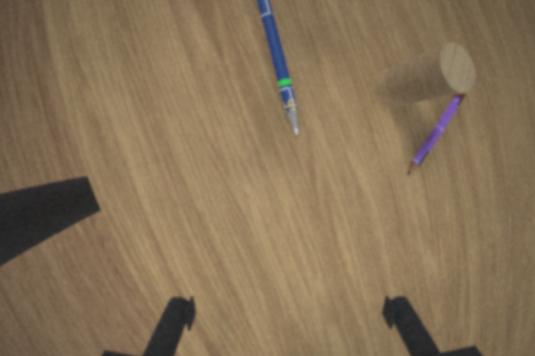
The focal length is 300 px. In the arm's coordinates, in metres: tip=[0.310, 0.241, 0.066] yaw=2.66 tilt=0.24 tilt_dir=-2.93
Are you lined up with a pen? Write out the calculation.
Pen: at (277, 54)
Spot straight below the gripper: (269, 264)
Offset right in the picture ≈ 0.002 m
Offset up in the picture ≈ 0.141 m
Picture right, in the arm's axes = (cos(yaw), sin(yaw)) = (cos(2.66), sin(2.66)) = (-0.886, 0.463)
Picture up, in the arm's axes = (-sin(yaw), cos(yaw)) = (-0.463, -0.886)
Move = offset right × picture right + offset up × picture up = 0.002 × (-0.886, 0.463) + 0.141 × (-0.463, -0.886) = (-0.067, -0.124) m
Goal = tip + move = (0.310, 0.241) + (-0.067, -0.124) = (0.243, 0.117) m
Length of the move = √((-0.067)² + (-0.124)²) = 0.141 m
Lined up (within 0.02 m)? 0.141 ≥ 0.02, so no
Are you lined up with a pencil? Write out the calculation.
Pencil: at (436, 132)
Spot straight below the gripper: (269, 264)
Offset right in the picture ≈ 0.130 m
Offset up in the picture ≈ 0.099 m
Picture right, in the arm's axes = (cos(yaw), sin(yaw)) = (cos(2.66), sin(2.66)) = (-0.886, 0.463)
Picture up, in the arm's axes = (-sin(yaw), cos(yaw)) = (-0.463, -0.886)
Move = offset right × picture right + offset up × picture up = 0.130 × (-0.886, 0.463) + 0.099 × (-0.463, -0.886) = (-0.161, -0.028) m
Goal = tip + move = (0.310, 0.241) + (-0.161, -0.028) = (0.149, 0.213) m
Length of the move = √((-0.161)² + (-0.028)²) = 0.163 m
Lined up (within 0.02 m)? 0.163 ≥ 0.02, so no
